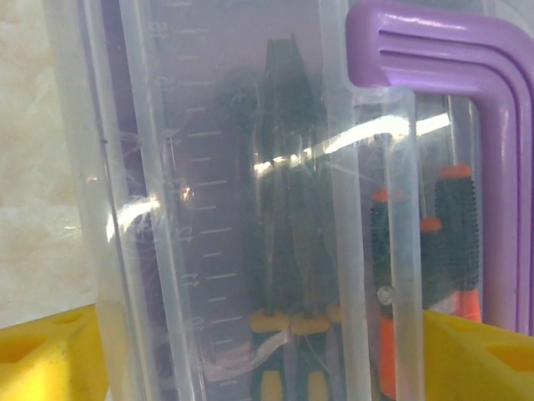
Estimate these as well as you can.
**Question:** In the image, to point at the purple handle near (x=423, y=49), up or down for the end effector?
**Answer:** up

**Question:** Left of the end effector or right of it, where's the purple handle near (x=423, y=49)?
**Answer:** right

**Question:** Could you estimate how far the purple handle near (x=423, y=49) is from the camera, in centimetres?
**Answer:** 7.8

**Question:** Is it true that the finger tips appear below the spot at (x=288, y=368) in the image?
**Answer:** no

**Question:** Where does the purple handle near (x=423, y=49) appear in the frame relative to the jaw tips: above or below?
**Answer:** above

